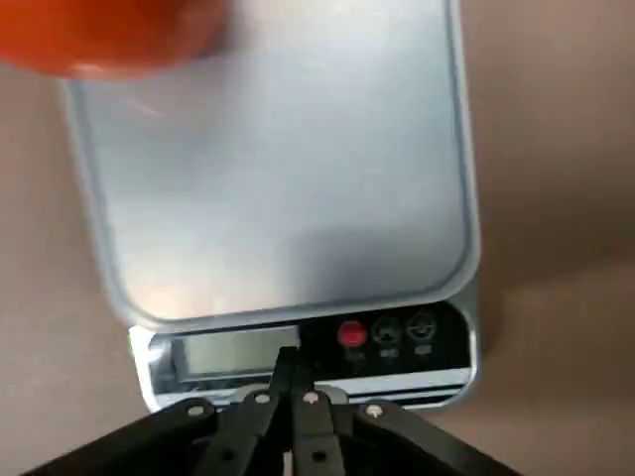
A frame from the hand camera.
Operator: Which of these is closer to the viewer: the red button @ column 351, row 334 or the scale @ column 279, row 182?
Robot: the scale
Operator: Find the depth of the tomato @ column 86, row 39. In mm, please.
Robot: 93 mm
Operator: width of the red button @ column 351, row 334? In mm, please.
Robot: 13 mm
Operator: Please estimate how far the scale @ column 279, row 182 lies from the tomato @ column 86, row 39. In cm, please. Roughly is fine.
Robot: 7 cm
